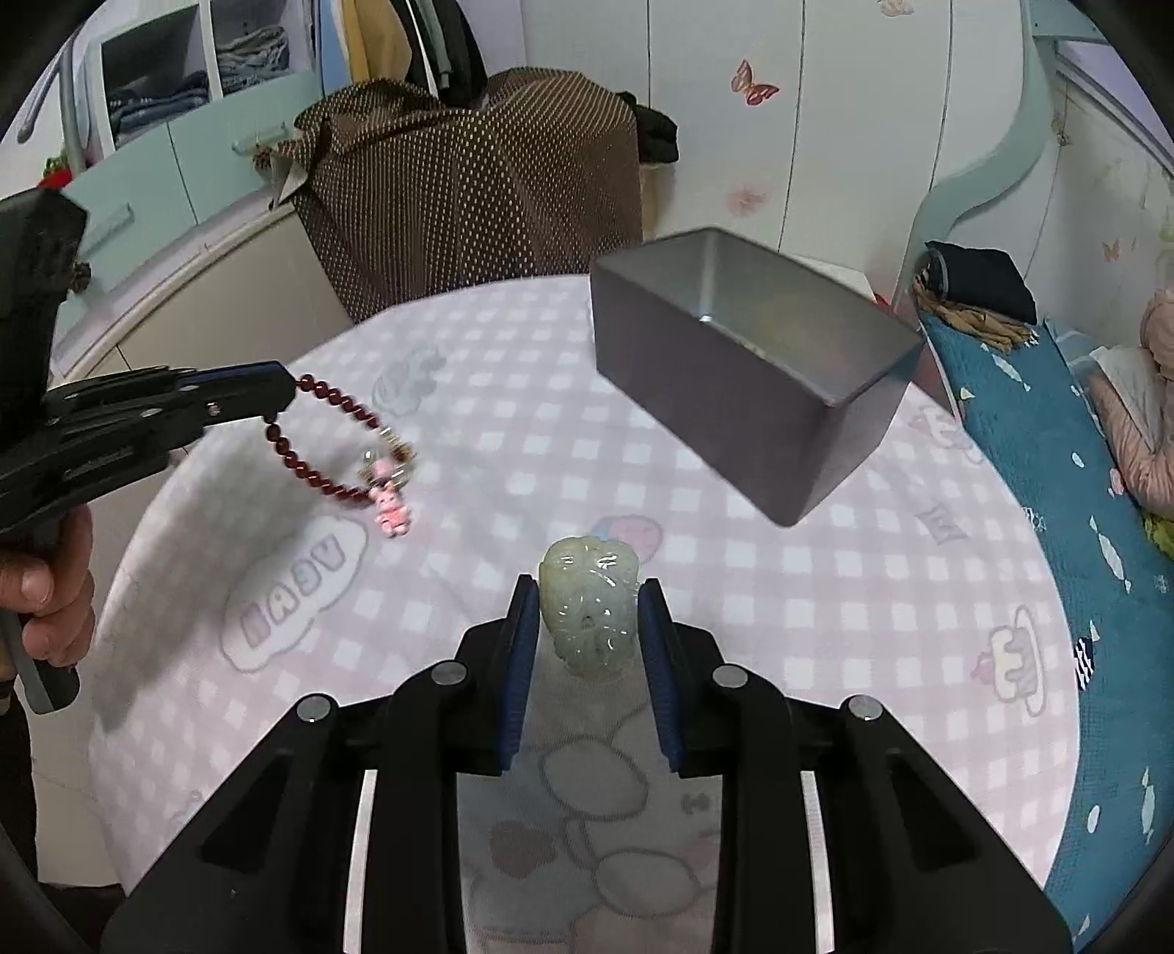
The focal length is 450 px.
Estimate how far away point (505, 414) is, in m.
0.238
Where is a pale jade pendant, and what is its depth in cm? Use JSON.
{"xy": [588, 613], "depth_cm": 12.1}
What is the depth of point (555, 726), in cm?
13.6
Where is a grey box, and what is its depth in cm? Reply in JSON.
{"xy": [734, 397], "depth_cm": 16.7}
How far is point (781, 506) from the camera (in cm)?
17.3
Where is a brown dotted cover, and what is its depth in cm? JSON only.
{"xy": [470, 184], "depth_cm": 51.5}
